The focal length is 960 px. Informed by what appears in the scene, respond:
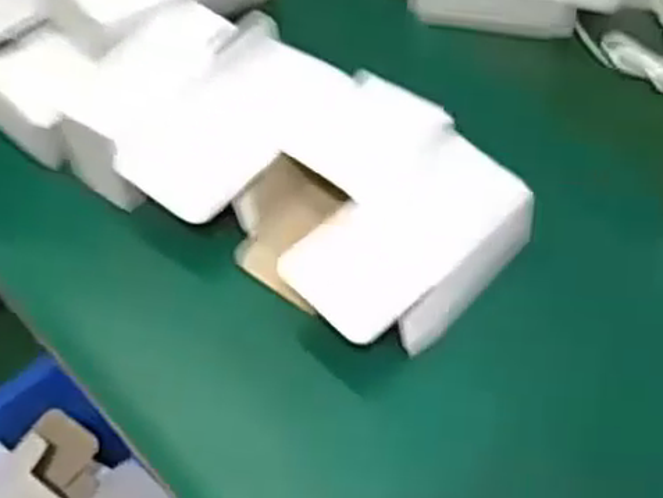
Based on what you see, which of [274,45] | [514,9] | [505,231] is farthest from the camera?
[514,9]

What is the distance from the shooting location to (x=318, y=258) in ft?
1.701

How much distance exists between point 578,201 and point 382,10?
21.4 cm

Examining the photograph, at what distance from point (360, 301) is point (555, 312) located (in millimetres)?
254

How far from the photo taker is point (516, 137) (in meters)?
0.722

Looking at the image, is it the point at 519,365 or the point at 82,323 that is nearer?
the point at 82,323

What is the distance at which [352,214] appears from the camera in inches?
21.17

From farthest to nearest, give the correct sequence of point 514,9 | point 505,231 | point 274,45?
point 514,9
point 274,45
point 505,231

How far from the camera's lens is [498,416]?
0.714m

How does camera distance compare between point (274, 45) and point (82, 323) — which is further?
point (274, 45)

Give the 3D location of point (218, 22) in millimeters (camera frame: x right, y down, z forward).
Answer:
(-70, -142, 601)

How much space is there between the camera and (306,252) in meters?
0.519

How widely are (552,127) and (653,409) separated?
0.219 metres

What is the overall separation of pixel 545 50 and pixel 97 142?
33.9 centimetres

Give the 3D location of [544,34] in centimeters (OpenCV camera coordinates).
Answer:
(15.7, -15.9, 69.1)

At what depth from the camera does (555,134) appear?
0.711 meters

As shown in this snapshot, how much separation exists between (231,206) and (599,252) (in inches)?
11.54

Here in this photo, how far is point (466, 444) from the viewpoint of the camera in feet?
2.349

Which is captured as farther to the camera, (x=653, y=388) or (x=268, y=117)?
(x=653, y=388)

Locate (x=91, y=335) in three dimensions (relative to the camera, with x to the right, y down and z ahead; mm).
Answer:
(-131, 47, 542)

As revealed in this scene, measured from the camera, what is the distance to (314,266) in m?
0.515

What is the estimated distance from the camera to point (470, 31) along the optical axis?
0.723 m

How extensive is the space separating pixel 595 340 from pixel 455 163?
0.698 feet
